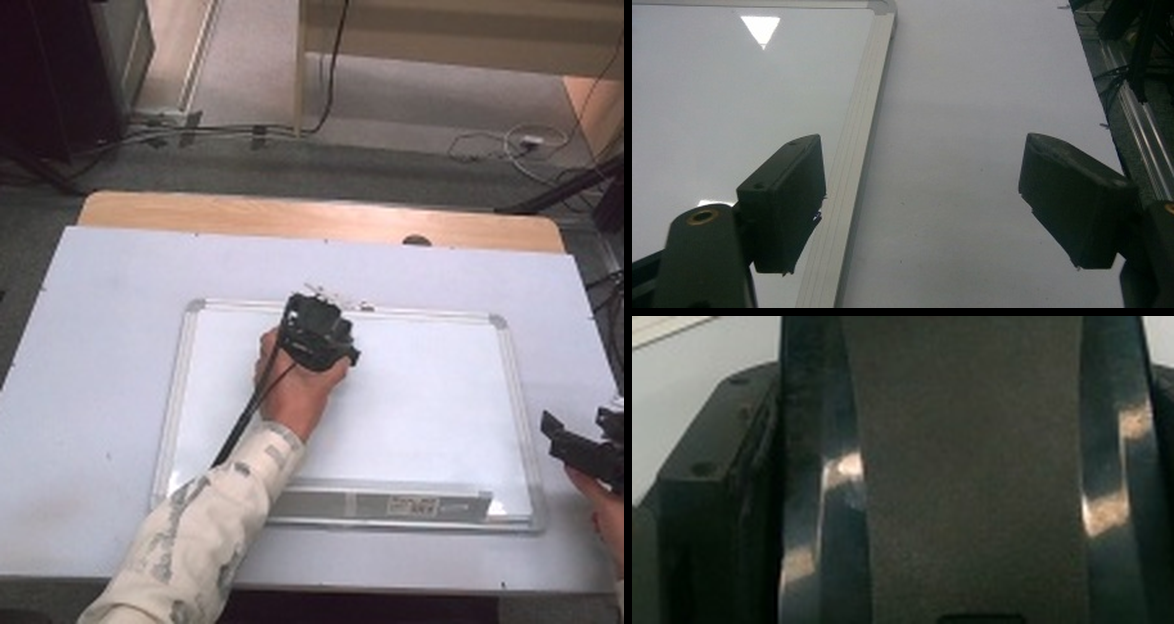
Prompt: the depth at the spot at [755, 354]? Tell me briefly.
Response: Relative to the camera, the spot at [755, 354] sits at a depth of 120 mm.

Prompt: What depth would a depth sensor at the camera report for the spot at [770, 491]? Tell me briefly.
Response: From the viewpoint of this photo, the spot at [770, 491] is 80 mm away.

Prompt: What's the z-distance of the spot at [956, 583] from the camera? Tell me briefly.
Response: Looking through the camera, the spot at [956, 583] is about 75 mm away.

